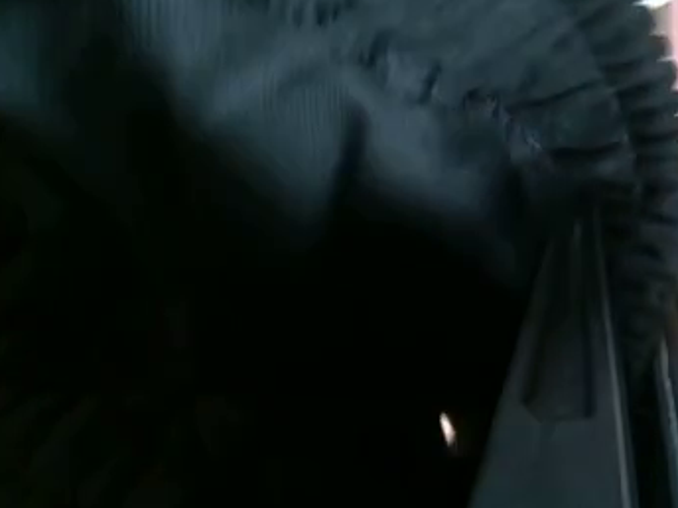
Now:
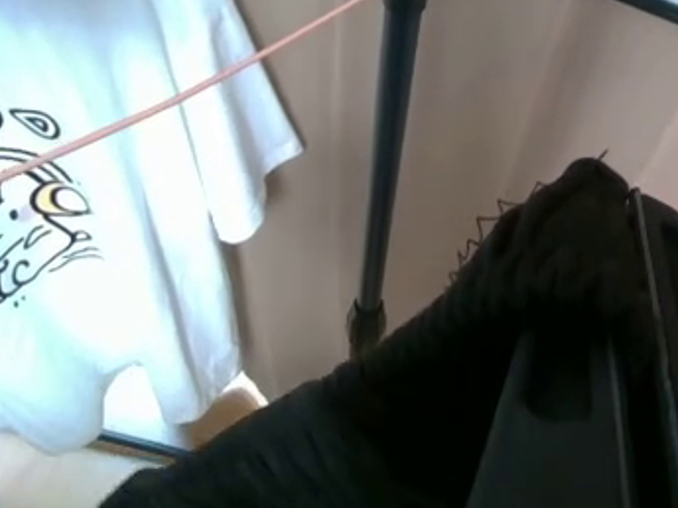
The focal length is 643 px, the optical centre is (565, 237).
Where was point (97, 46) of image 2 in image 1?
out of view
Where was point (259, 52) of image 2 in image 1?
out of view
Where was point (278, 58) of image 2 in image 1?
out of view
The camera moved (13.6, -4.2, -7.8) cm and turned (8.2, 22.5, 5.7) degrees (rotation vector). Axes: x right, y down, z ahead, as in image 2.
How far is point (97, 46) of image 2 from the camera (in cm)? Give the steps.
Match in image 1: out of view, so can't triangulate
Estimated depth ≈ 50.2 cm
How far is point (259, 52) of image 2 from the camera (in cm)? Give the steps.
Match in image 1: out of view, so can't triangulate
Estimated depth ≈ 62.8 cm
